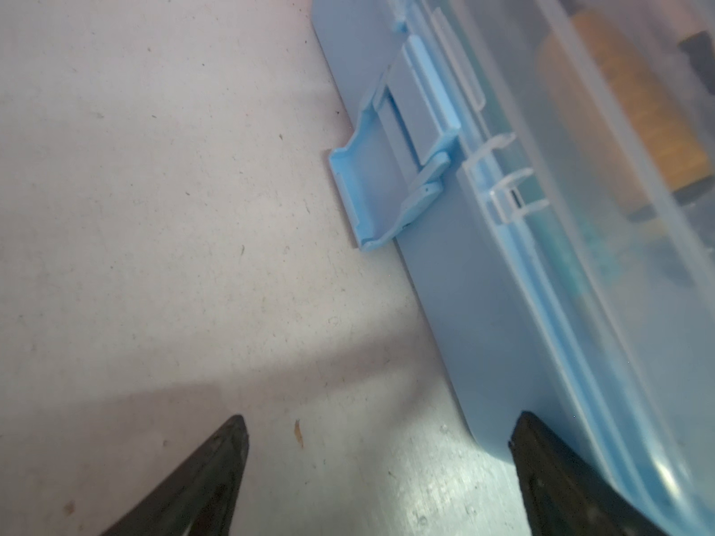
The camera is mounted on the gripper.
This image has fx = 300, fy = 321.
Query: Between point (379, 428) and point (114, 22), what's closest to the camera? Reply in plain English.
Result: Between point (379, 428) and point (114, 22), the one that comes first in depth is point (379, 428).
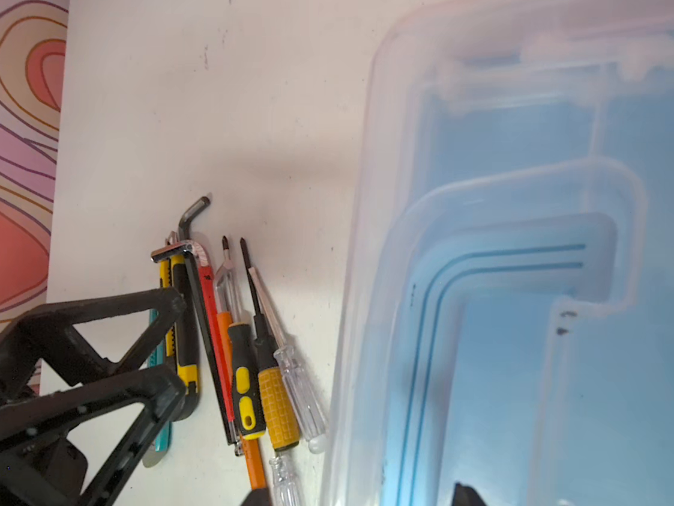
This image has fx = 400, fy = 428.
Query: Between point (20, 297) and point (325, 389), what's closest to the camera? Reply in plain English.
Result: Between point (20, 297) and point (325, 389), the one that comes first in depth is point (325, 389).
